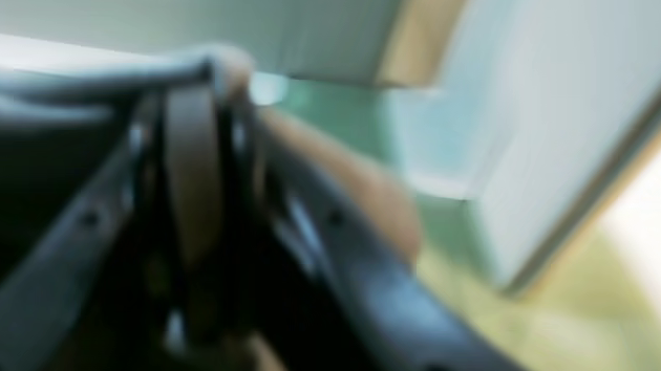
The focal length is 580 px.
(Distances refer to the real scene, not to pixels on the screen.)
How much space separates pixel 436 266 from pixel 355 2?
25.1 centimetres

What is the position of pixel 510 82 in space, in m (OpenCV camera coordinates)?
(0.136, -0.081, 0.483)

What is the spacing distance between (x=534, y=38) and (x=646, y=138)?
0.137m

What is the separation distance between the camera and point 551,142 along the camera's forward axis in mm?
423

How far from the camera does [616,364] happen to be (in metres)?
0.422

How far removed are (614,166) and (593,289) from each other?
0.131 m

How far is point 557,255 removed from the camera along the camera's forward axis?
0.423 m

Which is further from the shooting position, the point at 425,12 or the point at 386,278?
the point at 425,12

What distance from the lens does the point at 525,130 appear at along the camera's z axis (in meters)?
0.456

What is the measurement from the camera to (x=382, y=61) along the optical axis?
23.02 inches

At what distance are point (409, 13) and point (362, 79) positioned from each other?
0.076 m

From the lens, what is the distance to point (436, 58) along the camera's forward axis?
23.84 inches

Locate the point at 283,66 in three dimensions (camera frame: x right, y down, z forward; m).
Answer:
(-0.049, -0.120, 0.577)

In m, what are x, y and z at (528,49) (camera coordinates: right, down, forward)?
(0.143, -0.102, 0.463)

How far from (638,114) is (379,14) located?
260mm

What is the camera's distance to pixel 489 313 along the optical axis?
42.7cm

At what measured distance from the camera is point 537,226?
425 millimetres

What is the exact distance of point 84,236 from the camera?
76 mm

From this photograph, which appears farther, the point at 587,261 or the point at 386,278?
the point at 587,261

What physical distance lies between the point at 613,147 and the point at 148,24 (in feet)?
1.310
